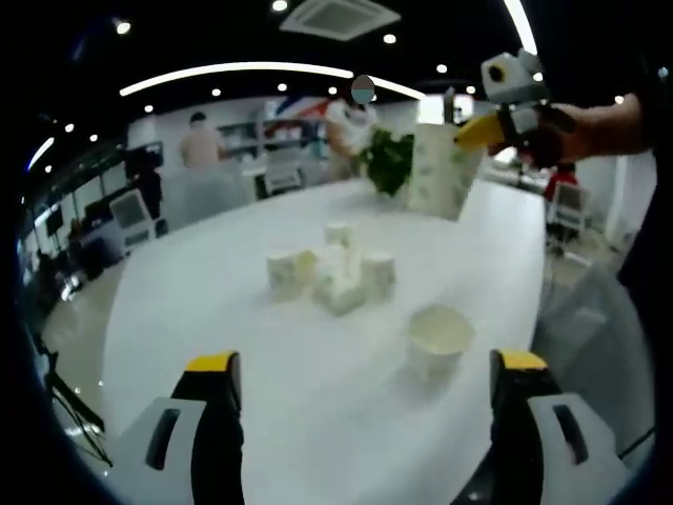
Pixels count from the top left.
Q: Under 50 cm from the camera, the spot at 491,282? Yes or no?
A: yes
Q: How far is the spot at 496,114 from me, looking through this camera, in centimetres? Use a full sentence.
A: From where the picture was taken, the spot at 496,114 is about 13.5 cm away.
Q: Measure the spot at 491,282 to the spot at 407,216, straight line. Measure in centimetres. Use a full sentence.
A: The estimated distance from the spot at 407,216 to the spot at 491,282 is 42.5 cm.
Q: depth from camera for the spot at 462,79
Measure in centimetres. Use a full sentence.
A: The z-distance from the camera to the spot at 462,79 is 340.1 cm.
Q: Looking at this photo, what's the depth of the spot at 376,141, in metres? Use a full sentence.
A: Relative to the camera, the spot at 376,141 sits at a depth of 0.773 m.
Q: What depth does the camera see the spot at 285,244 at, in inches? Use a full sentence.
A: The camera is separated from the spot at 285,244 by 23.1 in.
